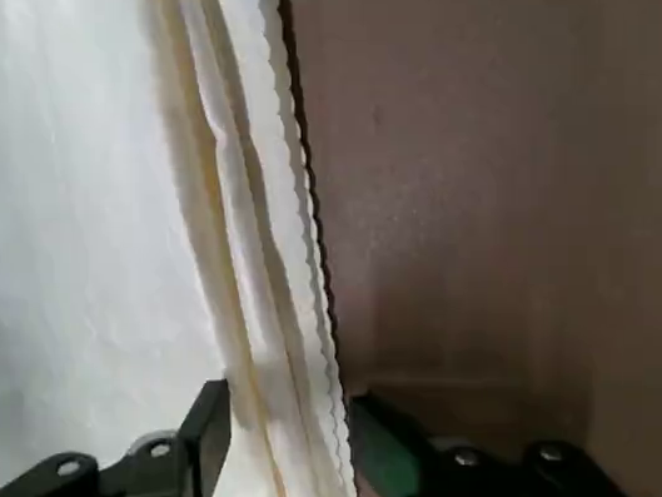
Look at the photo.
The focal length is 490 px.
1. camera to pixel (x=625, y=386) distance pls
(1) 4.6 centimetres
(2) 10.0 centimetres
(2) 10.0 centimetres
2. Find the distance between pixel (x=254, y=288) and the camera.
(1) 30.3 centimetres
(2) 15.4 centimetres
(2) 15.4 centimetres
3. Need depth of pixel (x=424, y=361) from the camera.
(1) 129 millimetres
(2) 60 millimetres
(1) 129 millimetres
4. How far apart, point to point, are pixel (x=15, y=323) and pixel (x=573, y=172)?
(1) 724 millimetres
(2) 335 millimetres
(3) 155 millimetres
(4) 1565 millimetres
(2) 335 millimetres
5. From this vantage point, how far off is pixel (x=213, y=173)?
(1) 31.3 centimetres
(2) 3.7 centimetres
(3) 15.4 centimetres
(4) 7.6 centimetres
(3) 15.4 centimetres
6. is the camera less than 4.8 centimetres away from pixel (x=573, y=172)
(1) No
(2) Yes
(1) No
